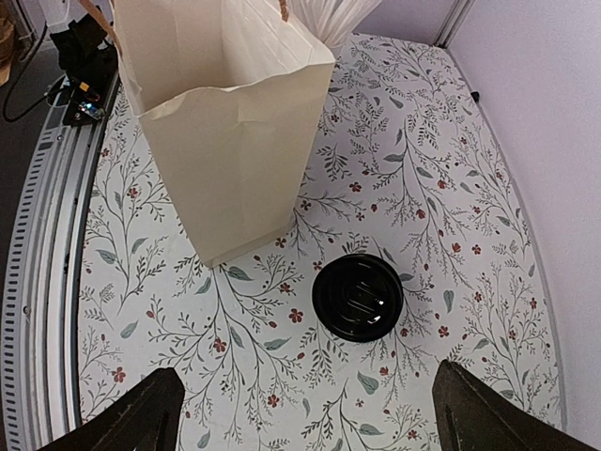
Operator: Where's the bag seen at (208, 133) relative to you, gripper frame, all three ways? In inches, please. Digits only. Count right and down and forward as positive.
Robot: -2.1, -2.4, 4.3
Operator: Estimate how far the black lid sits to the left or right of the gripper tips. In inches, please. Digits only. Count right as positive.
Robot: 2.2
Operator: how far in front of the tool tip is the black lid, along the approach
In inches, please. Digits only.
Robot: 7.5
